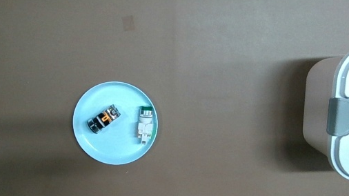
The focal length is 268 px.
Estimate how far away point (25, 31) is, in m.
0.567
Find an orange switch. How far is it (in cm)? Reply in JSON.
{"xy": [102, 119], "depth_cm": 56.3}
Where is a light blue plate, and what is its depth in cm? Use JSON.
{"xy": [112, 152], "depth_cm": 60.9}
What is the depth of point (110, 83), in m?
0.577
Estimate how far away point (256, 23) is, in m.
0.561
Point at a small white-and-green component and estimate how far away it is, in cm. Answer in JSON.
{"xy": [144, 124], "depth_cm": 56.7}
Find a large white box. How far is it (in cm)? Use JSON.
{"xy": [347, 155], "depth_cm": 44.8}
